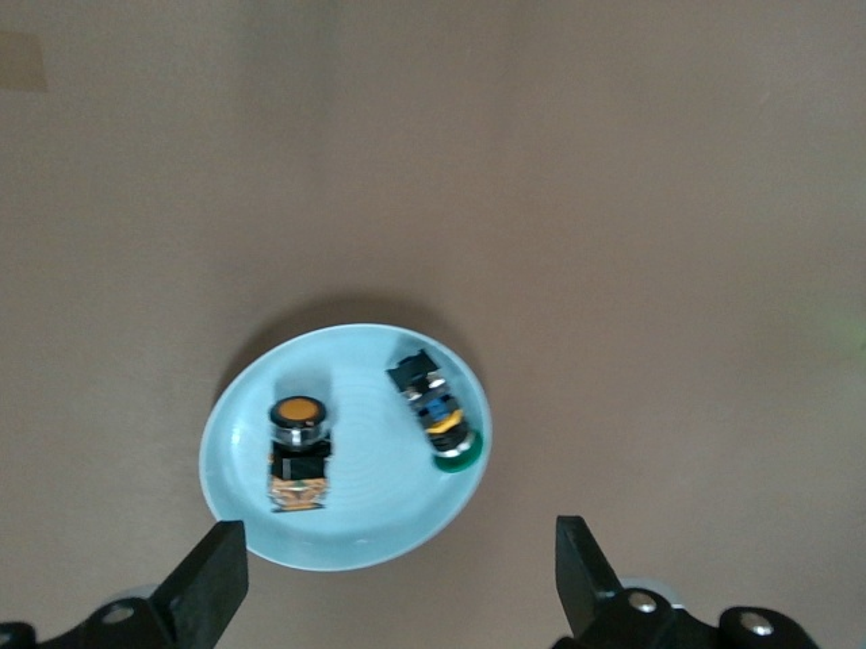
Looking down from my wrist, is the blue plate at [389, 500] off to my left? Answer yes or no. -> Yes.
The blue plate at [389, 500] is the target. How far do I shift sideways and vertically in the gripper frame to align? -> 1.0 in left, then 3.2 in down.
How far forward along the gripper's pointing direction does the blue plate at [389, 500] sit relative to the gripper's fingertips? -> 8.2 in.
